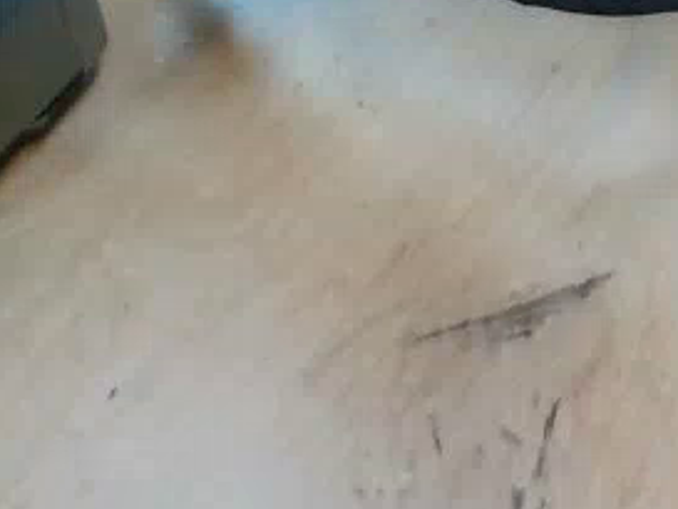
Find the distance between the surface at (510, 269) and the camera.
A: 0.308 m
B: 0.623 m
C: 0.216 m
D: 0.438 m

D: 0.438 m

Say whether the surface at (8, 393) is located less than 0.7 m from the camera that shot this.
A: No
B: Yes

B: Yes

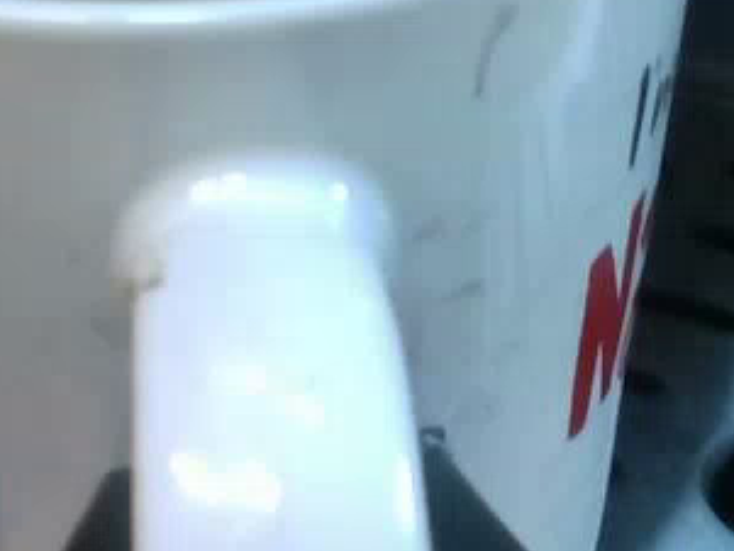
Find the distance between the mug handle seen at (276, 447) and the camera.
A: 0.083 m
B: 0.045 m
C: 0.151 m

A: 0.083 m

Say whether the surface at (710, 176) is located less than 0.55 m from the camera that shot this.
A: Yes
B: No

A: Yes

